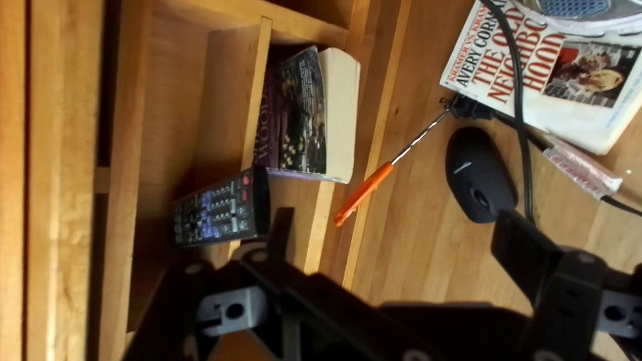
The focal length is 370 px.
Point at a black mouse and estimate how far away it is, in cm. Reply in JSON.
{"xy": [478, 173], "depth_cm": 36.9}
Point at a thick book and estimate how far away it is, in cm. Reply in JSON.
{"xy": [311, 115], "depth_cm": 31.9}
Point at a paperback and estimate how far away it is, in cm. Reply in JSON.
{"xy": [546, 70], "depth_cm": 32.8}
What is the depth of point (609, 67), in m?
0.291
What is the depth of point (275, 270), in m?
0.108
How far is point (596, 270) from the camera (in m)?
0.109
